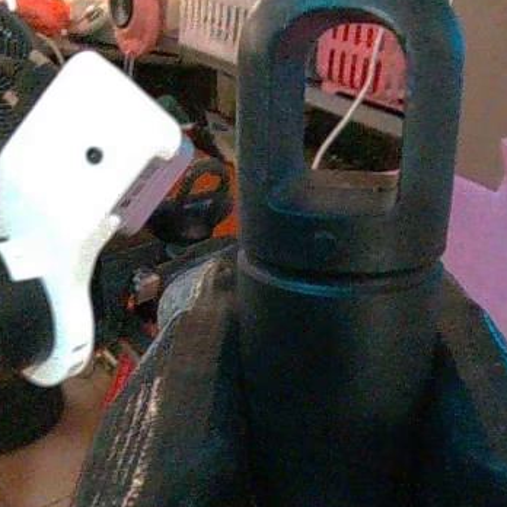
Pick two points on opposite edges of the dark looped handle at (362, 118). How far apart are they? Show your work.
Physical span ≈ 2.3 cm
Edge pixels: (239, 118), (458, 118)
Span in the image = 458 - 239 = 219 px
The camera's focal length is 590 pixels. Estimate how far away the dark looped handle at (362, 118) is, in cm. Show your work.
Depth = focal length · physical span / span in the image = 590 · 2.3 / 219 = 6.2 cm
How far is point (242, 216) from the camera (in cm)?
6.6
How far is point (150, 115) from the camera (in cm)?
15.3
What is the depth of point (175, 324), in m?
0.075
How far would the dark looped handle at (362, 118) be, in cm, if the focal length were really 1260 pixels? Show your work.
Depth = focal length · physical span / span in the image = 1260 · 2.3 / 219 = 13.2 cm
